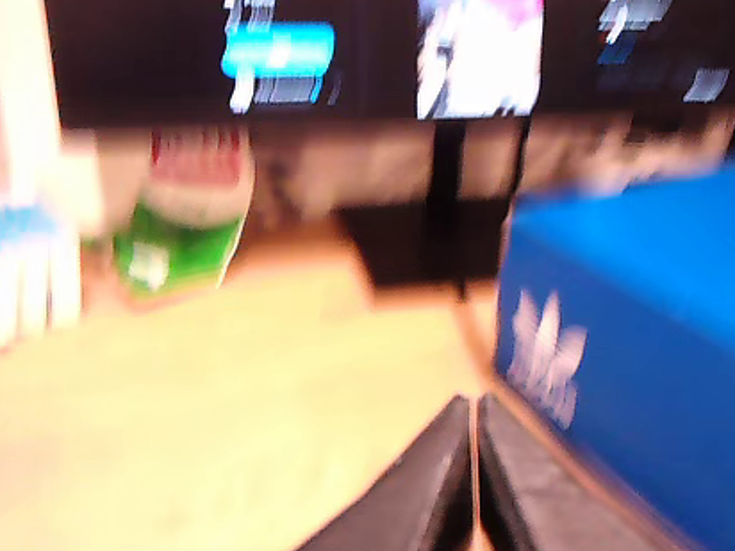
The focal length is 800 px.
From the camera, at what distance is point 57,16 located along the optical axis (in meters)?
0.47

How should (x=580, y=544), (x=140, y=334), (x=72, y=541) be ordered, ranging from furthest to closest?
(x=140, y=334), (x=72, y=541), (x=580, y=544)

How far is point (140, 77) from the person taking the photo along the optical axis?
1.615 feet

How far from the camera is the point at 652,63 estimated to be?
21.52 inches

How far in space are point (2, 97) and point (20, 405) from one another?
0.808 ft

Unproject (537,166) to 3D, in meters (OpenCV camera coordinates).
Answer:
(0.148, -0.095, 0.689)

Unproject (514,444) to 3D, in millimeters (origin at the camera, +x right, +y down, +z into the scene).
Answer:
(20, 23, 109)

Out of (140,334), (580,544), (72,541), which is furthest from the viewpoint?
(140,334)

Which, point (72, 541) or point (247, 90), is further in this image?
point (247, 90)

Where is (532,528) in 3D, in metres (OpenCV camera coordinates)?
(0.018, 0.027, 0.087)

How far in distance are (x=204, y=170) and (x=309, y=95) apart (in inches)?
4.11

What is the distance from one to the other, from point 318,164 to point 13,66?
22.0 centimetres

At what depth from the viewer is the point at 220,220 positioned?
1.882 feet

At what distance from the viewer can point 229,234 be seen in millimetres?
560

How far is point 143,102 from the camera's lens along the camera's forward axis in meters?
0.50

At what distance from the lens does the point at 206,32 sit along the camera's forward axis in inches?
19.22

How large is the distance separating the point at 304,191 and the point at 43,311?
0.787 feet

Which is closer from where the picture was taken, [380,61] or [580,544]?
[580,544]

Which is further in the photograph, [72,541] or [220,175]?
[220,175]

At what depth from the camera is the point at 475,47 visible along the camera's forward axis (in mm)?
519

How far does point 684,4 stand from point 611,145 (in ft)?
0.57

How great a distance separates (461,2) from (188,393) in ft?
0.96

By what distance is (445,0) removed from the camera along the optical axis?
504mm
